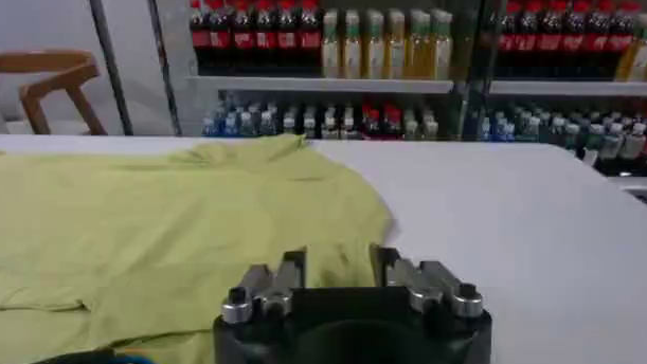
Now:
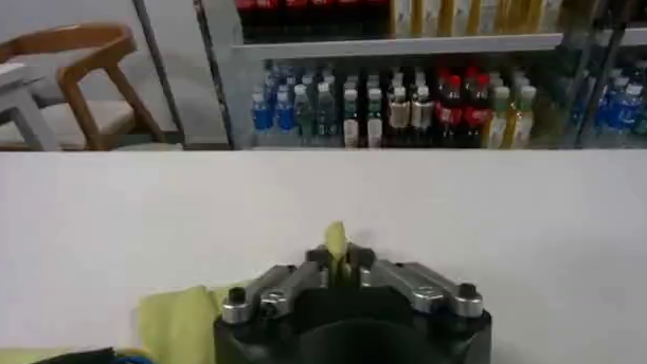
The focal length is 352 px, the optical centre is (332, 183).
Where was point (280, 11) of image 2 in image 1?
[230, 50]
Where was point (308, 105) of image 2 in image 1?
[252, 130]
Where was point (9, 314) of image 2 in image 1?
[19, 207]
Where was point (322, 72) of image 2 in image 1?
[267, 103]
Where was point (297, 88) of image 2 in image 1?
[243, 115]
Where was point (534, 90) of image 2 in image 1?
[436, 125]
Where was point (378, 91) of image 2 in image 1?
[312, 120]
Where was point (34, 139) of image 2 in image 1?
out of view
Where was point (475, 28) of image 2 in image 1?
[388, 73]
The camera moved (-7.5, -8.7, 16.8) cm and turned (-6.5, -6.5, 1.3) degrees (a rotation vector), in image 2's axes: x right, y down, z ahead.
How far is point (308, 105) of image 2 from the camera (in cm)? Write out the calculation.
Same point in image 1: (252, 130)
Lens distortion: small
With the camera's turn undone = (252, 130) rotated by (6.5, 6.5, -1.3) degrees = (290, 91)
Shift in x = 290 - 308 = -18 px
Pixels from centre = 290 - 332 = -42 px
Depth = (focal length × move right - pixels from centre × move ahead) / shift = (352 × (-7.5) - (-42) × 16.8) / (-18) = (-2640 - (-705.6)) / (-18) = -1934.4 / (-18) = 107.5 cm
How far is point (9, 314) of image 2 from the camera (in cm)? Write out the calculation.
Same point in image 1: (19, 207)
Lens distortion: small
With the camera's turn undone = (19, 207) rotated by (6.5, 6.5, -1.3) degrees = (85, 173)
Shift in y = 173 - 314 = -141 px
Pixels from centre = 173 - 183 = -10 px
Depth = (focal length × move down - pixels from centre × move ahead) / shift = (352 × (-8.7) - (-10) × 16.8) / (-141) = (-3062.4 - (-168)) / (-141) = -2894.4 / (-141) = 20.5 cm
